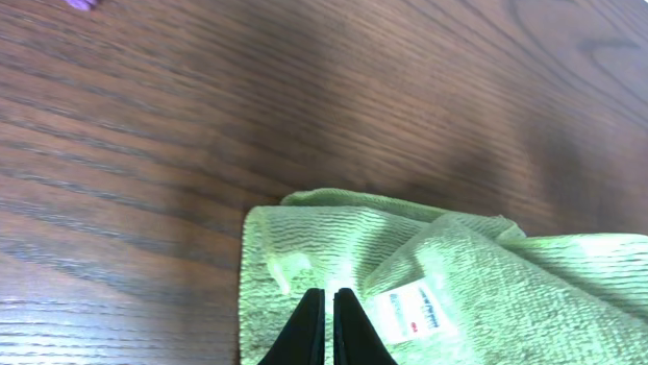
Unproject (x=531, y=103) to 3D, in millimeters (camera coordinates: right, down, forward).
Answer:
(167, -63, 269)

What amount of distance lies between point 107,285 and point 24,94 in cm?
8.2

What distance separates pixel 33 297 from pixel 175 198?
0.203 ft

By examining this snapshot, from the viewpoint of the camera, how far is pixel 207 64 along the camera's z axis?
0.540 ft

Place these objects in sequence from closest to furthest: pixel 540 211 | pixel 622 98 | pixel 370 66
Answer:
pixel 370 66
pixel 540 211
pixel 622 98

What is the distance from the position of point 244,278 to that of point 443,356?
9.9 centimetres

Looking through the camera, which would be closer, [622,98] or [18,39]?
[18,39]

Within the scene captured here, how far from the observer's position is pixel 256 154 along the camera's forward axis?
17.0cm

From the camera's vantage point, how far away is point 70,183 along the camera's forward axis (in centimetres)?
13.6

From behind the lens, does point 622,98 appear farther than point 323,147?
Yes

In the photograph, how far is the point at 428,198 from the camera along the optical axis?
21.4 cm

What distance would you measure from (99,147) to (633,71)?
1.558ft

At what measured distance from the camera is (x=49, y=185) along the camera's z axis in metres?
0.133

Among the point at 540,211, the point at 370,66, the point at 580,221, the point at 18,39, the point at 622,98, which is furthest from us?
the point at 622,98

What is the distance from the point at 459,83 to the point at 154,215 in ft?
0.684

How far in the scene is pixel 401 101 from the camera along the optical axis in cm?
21.3

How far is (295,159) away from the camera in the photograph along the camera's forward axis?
17.9cm

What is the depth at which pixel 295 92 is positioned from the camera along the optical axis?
183 millimetres

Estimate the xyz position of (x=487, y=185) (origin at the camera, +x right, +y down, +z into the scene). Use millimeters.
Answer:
(116, 2, 238)

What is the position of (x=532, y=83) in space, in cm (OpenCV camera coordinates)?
(17.0, -8.0, 27.2)

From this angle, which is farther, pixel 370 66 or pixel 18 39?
pixel 370 66

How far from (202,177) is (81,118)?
0.053 metres

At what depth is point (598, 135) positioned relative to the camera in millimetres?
307
